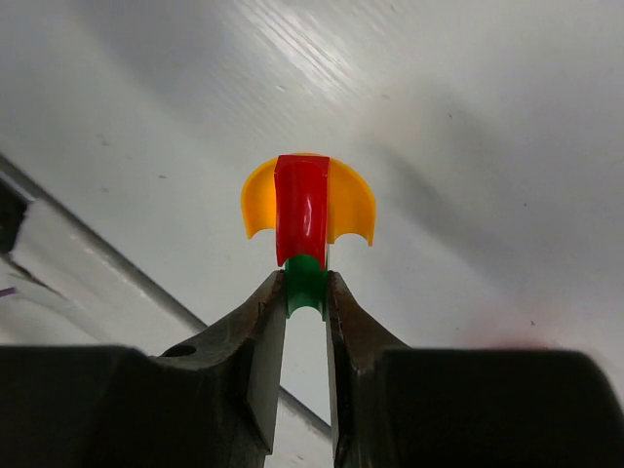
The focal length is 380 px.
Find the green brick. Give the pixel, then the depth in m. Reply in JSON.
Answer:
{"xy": [307, 285], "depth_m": 0.135}

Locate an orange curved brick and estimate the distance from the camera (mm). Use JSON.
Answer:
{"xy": [349, 203], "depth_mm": 130}

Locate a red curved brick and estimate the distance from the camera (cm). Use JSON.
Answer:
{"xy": [301, 210], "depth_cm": 12.3}

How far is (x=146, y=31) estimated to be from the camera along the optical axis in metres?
0.21

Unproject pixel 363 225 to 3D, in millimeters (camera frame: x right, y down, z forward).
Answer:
(15, -2, 135)

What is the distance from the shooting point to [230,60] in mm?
201

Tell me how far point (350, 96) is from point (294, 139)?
0.04 metres

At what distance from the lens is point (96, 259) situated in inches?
12.36

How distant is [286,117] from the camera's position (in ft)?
0.68

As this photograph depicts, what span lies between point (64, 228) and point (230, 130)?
18.8 cm

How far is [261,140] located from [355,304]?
0.457ft

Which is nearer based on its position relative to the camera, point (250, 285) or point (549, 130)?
point (549, 130)

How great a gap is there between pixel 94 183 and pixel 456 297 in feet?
0.86

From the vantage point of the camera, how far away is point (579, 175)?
174mm

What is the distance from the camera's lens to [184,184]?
251mm

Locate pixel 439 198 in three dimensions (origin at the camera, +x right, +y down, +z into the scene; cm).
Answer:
(6.3, -1.8, 20.1)

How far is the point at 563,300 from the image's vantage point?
20.6 cm

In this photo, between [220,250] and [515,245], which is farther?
[220,250]

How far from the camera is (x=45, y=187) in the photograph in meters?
0.30

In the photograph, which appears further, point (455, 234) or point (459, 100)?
point (455, 234)
